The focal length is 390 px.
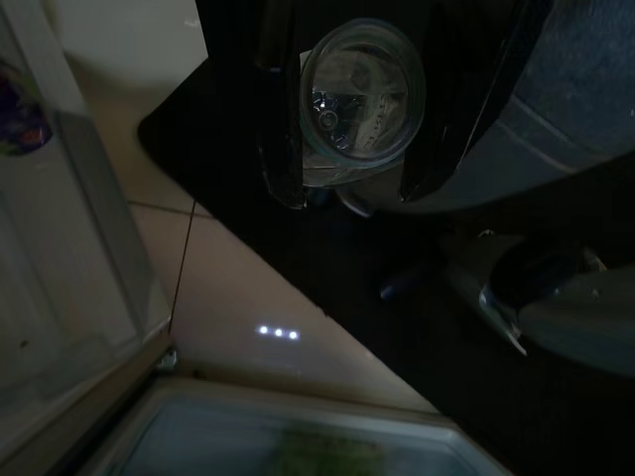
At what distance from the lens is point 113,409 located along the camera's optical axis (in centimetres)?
38.9

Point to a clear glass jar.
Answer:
(361,99)

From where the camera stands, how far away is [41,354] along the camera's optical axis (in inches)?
12.24

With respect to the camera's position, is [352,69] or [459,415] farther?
[459,415]

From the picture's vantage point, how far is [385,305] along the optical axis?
723 mm

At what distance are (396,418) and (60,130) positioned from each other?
0.610 metres

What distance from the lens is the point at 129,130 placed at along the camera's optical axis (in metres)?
0.668

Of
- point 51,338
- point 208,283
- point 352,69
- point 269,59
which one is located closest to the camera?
point 269,59

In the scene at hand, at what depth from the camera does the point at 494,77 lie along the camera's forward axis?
2.78 inches

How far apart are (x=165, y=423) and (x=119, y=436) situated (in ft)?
0.349

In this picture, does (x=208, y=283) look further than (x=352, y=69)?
Yes

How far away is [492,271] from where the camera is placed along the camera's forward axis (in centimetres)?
42.6

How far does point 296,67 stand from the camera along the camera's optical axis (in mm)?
73

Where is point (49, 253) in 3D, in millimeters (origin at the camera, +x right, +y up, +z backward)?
(-229, -6, -333)

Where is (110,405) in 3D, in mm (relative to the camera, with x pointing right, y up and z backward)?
(-193, -147, -364)

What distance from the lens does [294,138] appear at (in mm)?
82

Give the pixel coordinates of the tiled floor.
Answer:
(228,297)

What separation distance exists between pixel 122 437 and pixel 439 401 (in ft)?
1.772

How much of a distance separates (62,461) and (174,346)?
40.0cm
